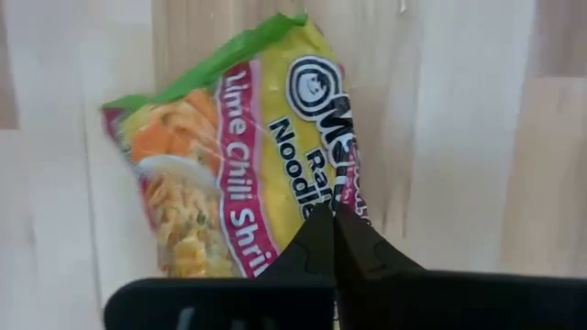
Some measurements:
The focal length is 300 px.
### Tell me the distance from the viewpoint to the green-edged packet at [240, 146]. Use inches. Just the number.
4.9

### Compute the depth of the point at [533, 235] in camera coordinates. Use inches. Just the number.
5.4

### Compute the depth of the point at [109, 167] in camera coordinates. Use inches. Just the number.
6.5

